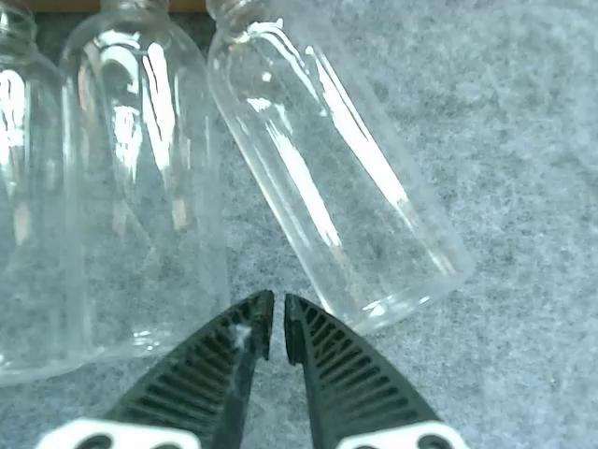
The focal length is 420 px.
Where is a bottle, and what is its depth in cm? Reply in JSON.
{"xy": [377, 245], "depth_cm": 14.0}
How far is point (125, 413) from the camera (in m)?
0.078
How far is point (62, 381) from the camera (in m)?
0.132
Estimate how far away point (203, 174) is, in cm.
14.2
